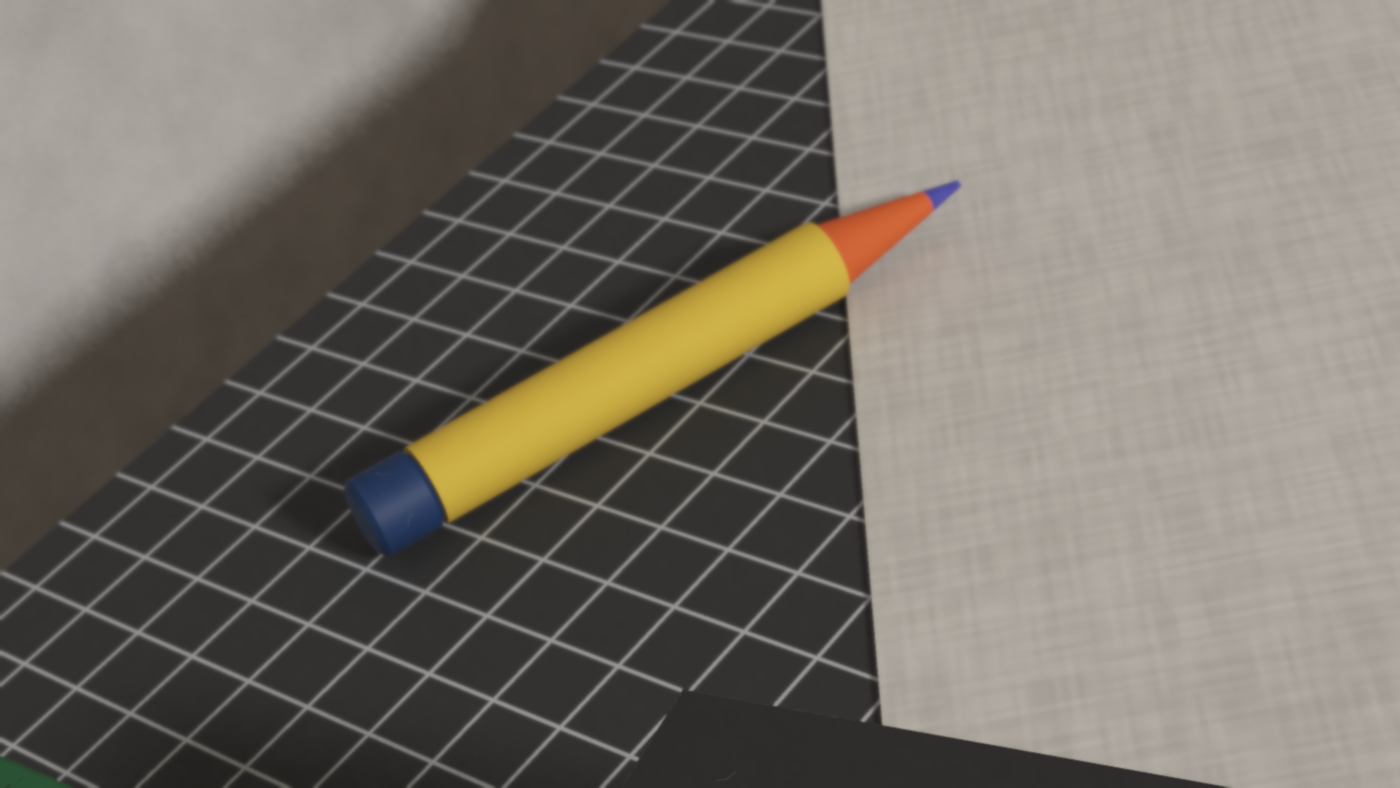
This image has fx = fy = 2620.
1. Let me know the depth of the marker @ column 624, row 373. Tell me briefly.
Estimated at 38.8 cm.
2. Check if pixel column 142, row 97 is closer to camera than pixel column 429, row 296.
nope
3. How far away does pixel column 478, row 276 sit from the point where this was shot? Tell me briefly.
Approximately 44.0 cm.
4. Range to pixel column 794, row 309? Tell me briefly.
39.8 cm, roughly.
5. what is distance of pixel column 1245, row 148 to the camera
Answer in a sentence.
Pixel column 1245, row 148 sits about 41.1 cm away.
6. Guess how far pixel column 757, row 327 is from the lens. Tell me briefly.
Roughly 39.6 cm.
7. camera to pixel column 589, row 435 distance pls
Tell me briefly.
Depth: 38.9 cm.
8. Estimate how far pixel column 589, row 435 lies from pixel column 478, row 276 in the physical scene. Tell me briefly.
Looks like 6.1 cm.
